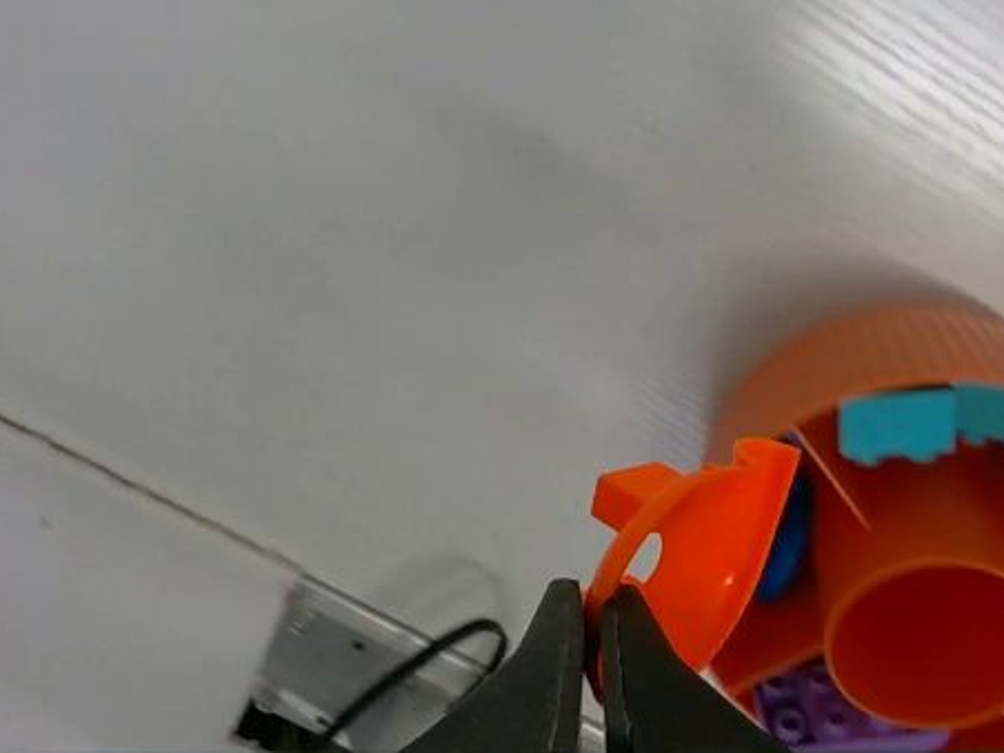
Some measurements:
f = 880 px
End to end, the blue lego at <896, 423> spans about 3 cm.
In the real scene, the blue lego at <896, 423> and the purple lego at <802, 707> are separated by 10 cm, point to point.
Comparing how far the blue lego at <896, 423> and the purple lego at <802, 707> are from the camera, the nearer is the blue lego.
